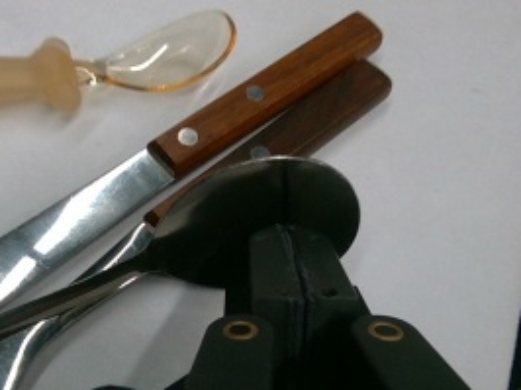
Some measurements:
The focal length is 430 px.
The darker wooden handle near 261,97: how wide in centimetres? Just the number. 1.5
In this picture, how far from the camera is the darker wooden handle near 261,97 in centimetres? Just the number. 13.4
What's the z-distance of the metal spoon near 275,191 from the camera in centimetres? Just the number. 9.2
